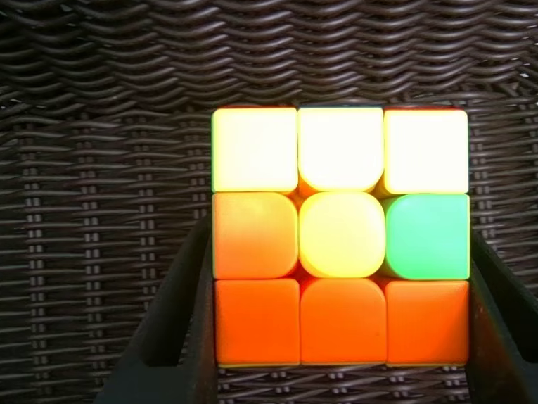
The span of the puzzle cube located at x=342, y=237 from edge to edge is 20 mm.
